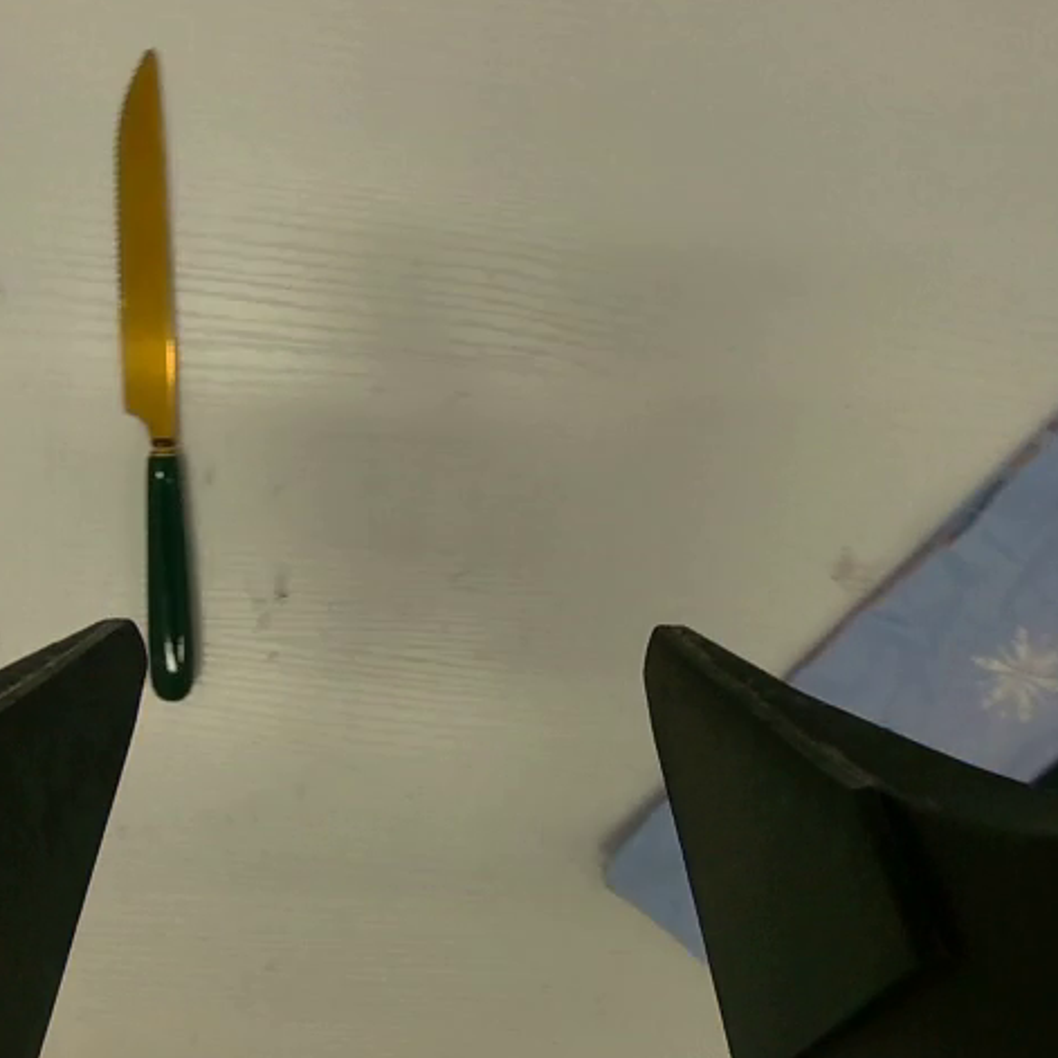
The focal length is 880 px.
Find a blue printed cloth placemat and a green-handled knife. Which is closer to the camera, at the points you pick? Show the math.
Blue printed cloth placemat: pixel (1007, 643), depth ≈ 30.1 cm
Green-handled knife: pixel (144, 227), depth ≈ 25.8 cm
Compare the depths: 25.8 < 30.1
Closer: green-handled knife
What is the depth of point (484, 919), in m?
0.321
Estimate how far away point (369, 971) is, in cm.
32.4
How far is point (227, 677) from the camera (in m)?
0.295
